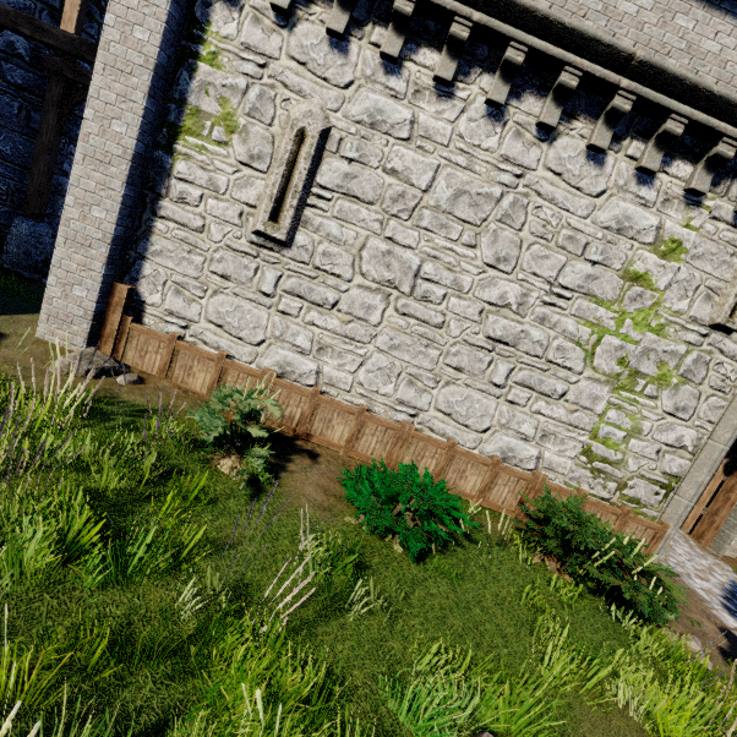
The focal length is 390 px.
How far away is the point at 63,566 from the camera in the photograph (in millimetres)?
3738

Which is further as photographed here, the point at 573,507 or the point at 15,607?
the point at 573,507

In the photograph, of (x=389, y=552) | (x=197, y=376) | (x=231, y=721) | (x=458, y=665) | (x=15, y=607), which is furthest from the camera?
(x=197, y=376)

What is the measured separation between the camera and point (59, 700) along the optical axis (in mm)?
2903

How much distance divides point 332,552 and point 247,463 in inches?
77.4

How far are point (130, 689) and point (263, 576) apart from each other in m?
1.62

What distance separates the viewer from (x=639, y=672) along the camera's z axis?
518cm

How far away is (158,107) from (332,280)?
4277mm

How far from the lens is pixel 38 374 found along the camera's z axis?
6.37 metres

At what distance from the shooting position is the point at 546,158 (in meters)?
7.05

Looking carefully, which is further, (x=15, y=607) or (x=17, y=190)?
(x=17, y=190)

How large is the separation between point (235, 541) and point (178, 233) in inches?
228

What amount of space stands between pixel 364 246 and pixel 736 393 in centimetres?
805

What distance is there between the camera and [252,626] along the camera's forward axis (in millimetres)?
3988

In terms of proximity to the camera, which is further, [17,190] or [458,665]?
[17,190]

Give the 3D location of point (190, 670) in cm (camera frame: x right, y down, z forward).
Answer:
(-152, 257, 341)

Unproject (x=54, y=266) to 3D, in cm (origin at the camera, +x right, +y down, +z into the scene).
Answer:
(-579, -190, 723)

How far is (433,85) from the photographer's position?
6831 millimetres

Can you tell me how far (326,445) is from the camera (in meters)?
8.19

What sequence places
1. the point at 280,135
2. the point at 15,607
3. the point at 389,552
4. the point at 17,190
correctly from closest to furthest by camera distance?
the point at 15,607 → the point at 389,552 → the point at 280,135 → the point at 17,190

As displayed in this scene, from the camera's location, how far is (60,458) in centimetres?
475

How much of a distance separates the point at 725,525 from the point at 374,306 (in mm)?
12172

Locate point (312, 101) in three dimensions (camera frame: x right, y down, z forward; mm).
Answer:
(-996, -4795, 6910)
